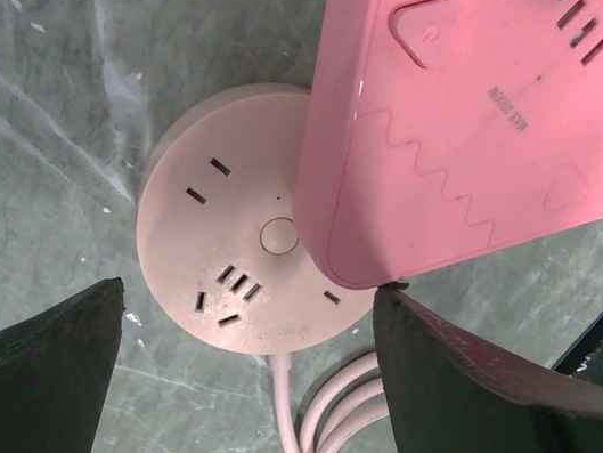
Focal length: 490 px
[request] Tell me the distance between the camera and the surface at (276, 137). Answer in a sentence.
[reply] I'd estimate 6.4 inches.
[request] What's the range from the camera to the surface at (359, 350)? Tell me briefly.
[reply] Approximately 9.5 inches.
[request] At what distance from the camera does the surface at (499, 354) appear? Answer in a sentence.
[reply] That's 3.7 inches.
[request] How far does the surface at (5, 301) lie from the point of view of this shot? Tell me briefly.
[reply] Around 7.4 inches.
